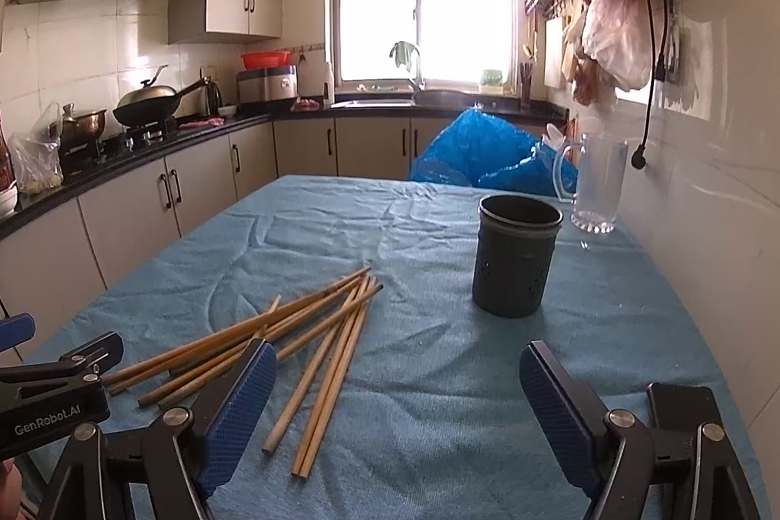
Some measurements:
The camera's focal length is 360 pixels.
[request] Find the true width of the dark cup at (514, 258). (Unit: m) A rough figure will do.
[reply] 0.07
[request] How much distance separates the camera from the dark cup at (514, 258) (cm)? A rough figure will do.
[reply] 30
